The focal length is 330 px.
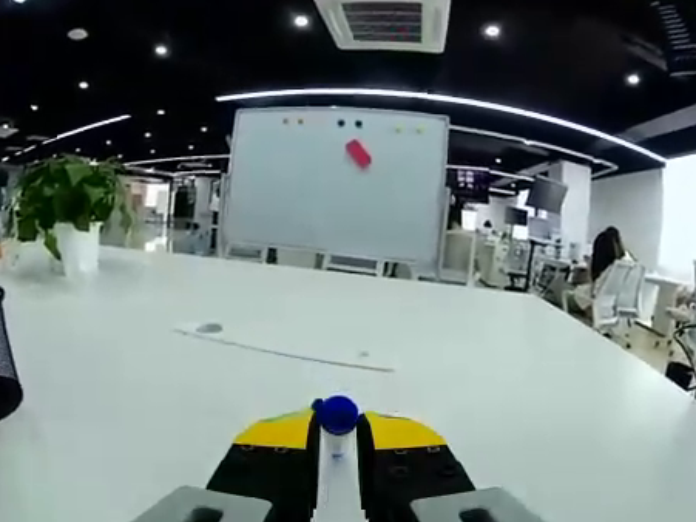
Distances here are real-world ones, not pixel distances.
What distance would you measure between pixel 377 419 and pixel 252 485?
52mm

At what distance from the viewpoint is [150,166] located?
4450mm

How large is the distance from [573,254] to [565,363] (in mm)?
4369

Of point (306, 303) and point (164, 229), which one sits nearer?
point (306, 303)

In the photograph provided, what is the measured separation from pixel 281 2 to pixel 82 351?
2890 mm

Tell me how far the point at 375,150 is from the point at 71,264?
43.17 inches

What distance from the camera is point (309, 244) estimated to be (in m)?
1.307

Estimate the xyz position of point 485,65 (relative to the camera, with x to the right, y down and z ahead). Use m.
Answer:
(1.520, -2.118, 2.852)

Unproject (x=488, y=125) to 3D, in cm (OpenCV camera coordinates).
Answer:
(229.8, -218.9, 462.2)

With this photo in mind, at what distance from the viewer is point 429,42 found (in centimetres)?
225.9

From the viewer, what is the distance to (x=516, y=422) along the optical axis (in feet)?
0.831

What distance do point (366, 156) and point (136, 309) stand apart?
3.303 ft

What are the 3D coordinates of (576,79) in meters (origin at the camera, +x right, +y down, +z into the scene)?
(2.614, -2.054, 2.571)

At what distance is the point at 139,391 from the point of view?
9.41 inches

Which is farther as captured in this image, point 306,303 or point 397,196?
point 397,196

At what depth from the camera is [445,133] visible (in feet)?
3.839

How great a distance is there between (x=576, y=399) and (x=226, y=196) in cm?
138.5

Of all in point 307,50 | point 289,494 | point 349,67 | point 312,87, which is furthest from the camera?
point 312,87

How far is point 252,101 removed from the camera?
14.047 ft

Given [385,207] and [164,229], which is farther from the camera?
[164,229]

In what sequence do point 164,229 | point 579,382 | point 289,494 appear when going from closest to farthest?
point 289,494
point 579,382
point 164,229

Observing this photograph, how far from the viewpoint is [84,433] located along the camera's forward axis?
16.0 centimetres

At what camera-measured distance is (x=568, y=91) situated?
2.895 m
